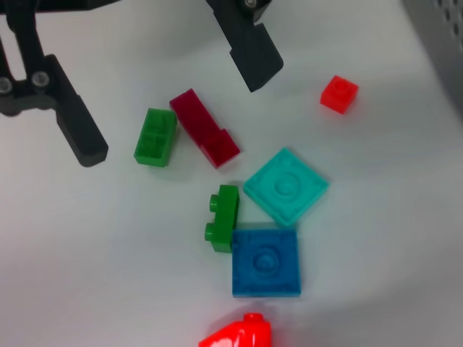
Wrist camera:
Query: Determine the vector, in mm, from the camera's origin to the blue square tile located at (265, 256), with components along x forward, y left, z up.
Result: (211, -15, -39)
